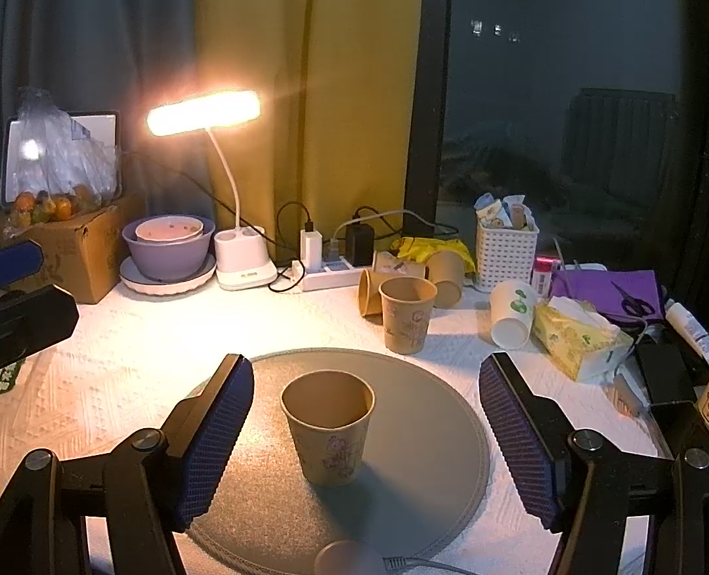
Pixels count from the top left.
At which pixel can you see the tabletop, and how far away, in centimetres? (123,367), 43.4 cm
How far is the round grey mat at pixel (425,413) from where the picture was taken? About 40.6 cm from the camera.
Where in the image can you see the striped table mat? The camera can't see the striped table mat from here.
